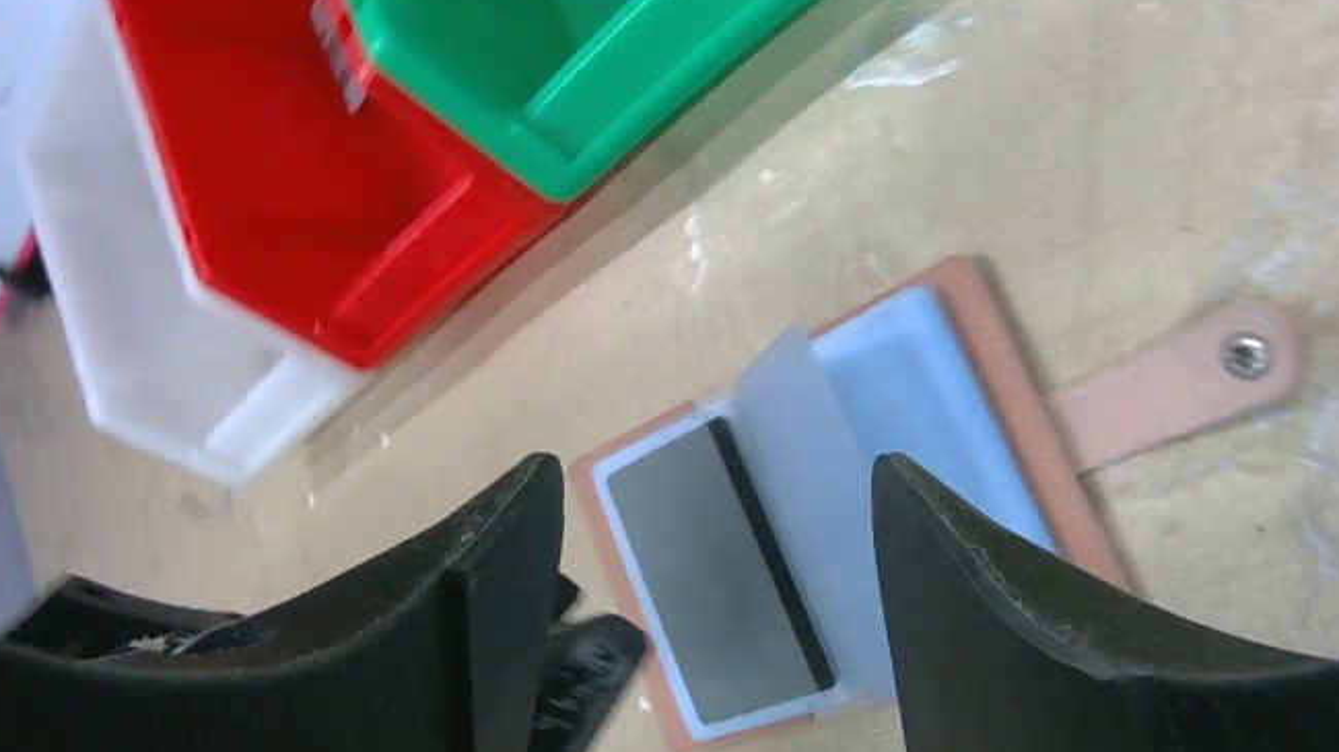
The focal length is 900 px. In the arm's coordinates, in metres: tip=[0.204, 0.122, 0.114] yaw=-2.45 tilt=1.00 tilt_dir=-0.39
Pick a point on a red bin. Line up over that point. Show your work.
Red bin: at (347, 213)
Where the gripper would land: (954, 419)
Gap right in the picture ≈ -0.236 m
Gap up in the picture ≈ 0.067 m
Picture right, in the arm's axes = (cos(yaw), sin(yaw)) = (cos(-2.45), sin(-2.45)) = (-0.770, -0.638)
Picture up, in the arm's axes = (-sin(yaw), cos(yaw)) = (0.638, -0.770)
Move = gap right × picture right + gap up × picture up = -0.236 × (-0.770, -0.638) + 0.067 × (0.638, -0.770) = (0.224, 0.099) m
New position = tip + move = (0.204, 0.122) + (0.224, 0.099) = (0.428, 0.221) m
Length of the move = √(0.224² + 0.099²) = 0.245 m
Lined up before the move (within 0.02 m)? 0.245 ≥ 0.02, so no
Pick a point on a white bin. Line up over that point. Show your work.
White bin: at (215, 388)
Where the gripper would land: (954, 419)
Gap right in the picture ≈ -0.327 m
Gap up in the picture ≈ -0.004 m
Picture right, in the arm's axes = (cos(yaw), sin(yaw)) = (cos(-2.45), sin(-2.45)) = (-0.770, -0.638)
Picture up, in the arm's axes = (-sin(yaw), cos(yaw)) = (0.638, -0.770)
Move = gap right × picture right + gap up × picture up = -0.327 × (-0.770, -0.638) + (-0.004) × (0.638, -0.770) = (0.249, 0.212) m
New position = tip + move = (0.204, 0.122) + (0.249, 0.212) = (0.453, 0.334) m
Length of the move = √(0.249² + 0.212²) = 0.327 m
Lined up before the move (within 0.02 m)? 0.327 ≥ 0.02, so no
